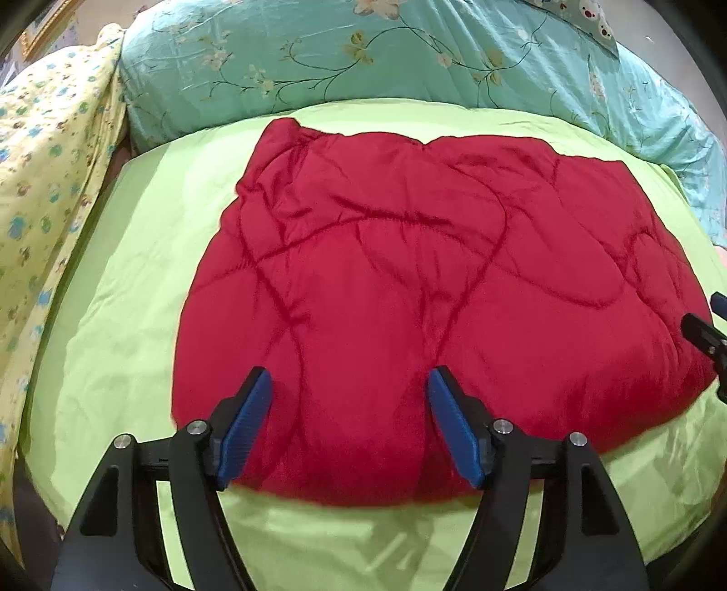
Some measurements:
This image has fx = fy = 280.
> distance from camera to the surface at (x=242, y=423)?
approximately 8.0 cm
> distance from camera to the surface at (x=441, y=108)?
approximately 40.6 cm
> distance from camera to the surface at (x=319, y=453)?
approximately 10.4 cm
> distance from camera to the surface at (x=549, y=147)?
approximately 20.5 cm
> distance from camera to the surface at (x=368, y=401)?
approximately 11.0 cm
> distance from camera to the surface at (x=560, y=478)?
approximately 5.2 cm
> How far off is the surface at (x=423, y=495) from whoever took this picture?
approximately 10.2 cm
